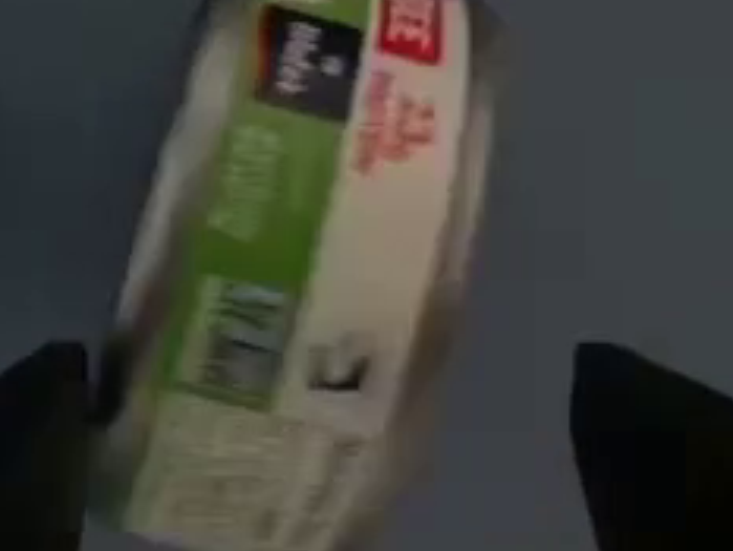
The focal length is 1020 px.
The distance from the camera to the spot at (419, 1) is 10.7 cm.
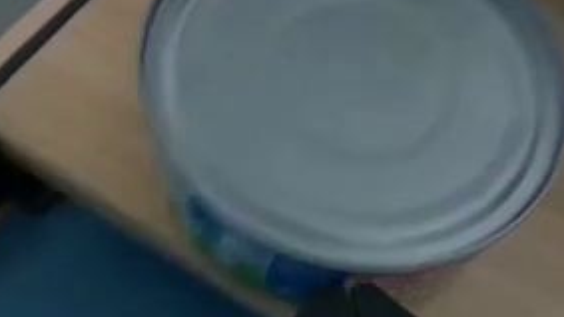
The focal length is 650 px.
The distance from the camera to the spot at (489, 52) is 13.6 cm.
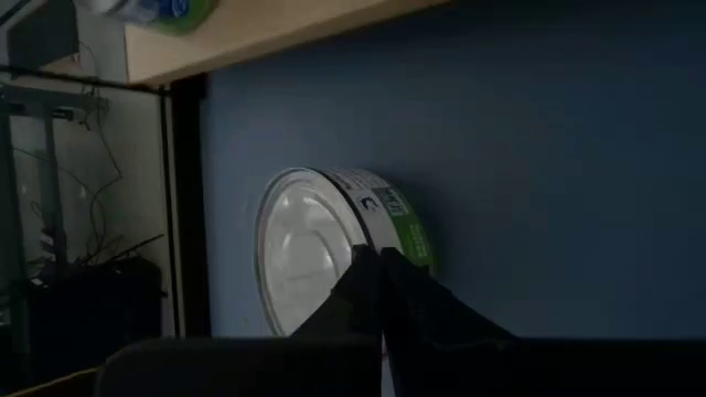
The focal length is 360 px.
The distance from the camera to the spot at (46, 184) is 202.1 cm.
